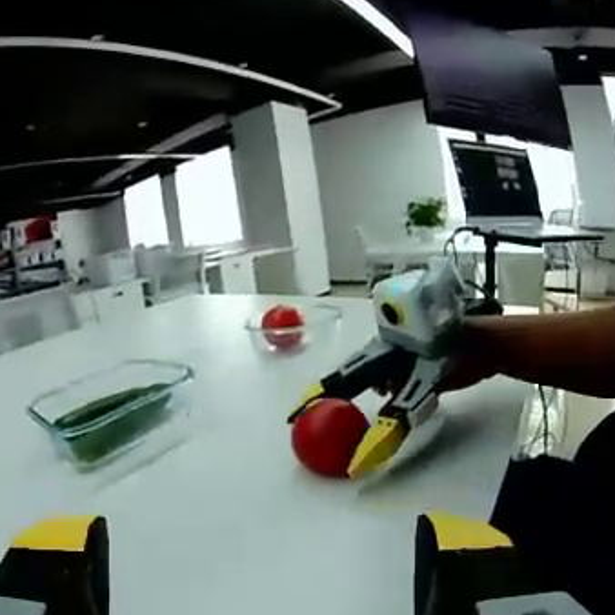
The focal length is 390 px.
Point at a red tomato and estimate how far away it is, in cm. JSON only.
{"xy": [330, 430], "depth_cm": 30.9}
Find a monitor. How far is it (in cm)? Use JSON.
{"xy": [495, 179], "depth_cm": 86.5}
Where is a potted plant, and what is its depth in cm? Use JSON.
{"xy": [423, 211], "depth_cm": 272.2}
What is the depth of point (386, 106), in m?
4.12
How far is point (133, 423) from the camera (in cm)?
38.2
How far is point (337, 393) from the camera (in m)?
0.37
